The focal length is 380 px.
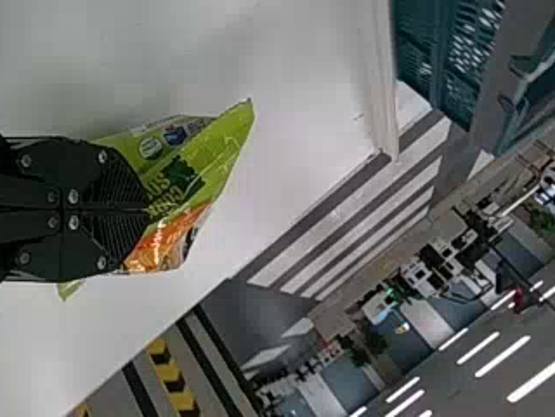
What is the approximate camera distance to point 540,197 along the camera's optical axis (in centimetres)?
1258.7

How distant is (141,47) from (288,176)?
0.293 meters

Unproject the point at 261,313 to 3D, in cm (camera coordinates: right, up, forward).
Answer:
(-19.9, -123.9, 444.8)

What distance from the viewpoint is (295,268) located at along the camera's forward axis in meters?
3.849

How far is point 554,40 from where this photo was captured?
237mm

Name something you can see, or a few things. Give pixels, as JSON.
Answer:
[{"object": "green bag", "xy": [191, 178]}]

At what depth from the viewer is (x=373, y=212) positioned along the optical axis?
160.12 inches

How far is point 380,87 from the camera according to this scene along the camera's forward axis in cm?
43.8

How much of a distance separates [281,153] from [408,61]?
0.176 meters

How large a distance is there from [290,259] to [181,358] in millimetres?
1393

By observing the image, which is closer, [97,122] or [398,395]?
[97,122]

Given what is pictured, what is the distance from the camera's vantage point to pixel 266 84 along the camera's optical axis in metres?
0.350

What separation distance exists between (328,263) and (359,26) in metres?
4.349

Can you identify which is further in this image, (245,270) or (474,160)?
(474,160)

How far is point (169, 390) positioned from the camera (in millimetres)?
2216

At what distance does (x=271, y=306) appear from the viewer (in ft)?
14.690

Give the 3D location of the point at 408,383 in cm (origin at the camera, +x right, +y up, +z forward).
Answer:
(393.5, -526.1, 1143.9)

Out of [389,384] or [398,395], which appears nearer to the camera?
[398,395]
